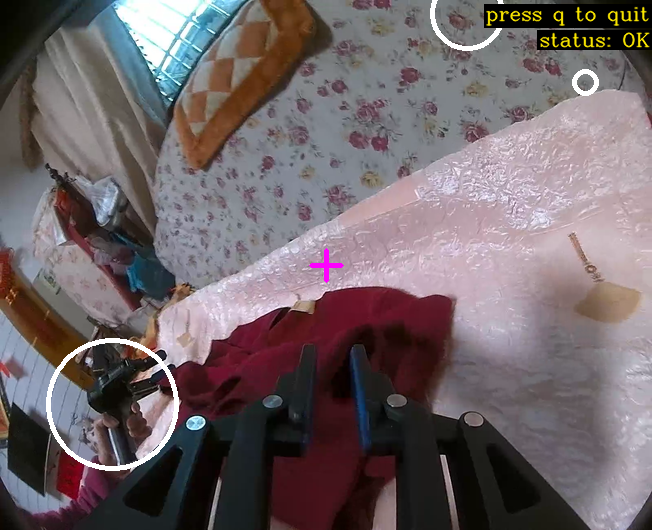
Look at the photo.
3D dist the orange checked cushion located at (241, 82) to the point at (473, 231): 417mm
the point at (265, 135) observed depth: 350mm
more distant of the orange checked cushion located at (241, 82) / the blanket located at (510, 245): The orange checked cushion
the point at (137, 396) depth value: 335mm
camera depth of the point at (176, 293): 738mm
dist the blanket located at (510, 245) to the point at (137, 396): 605mm
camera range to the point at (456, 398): 154mm
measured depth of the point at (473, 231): 221mm
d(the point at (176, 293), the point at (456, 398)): 846mm
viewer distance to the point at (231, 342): 436mm
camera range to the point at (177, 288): 746mm
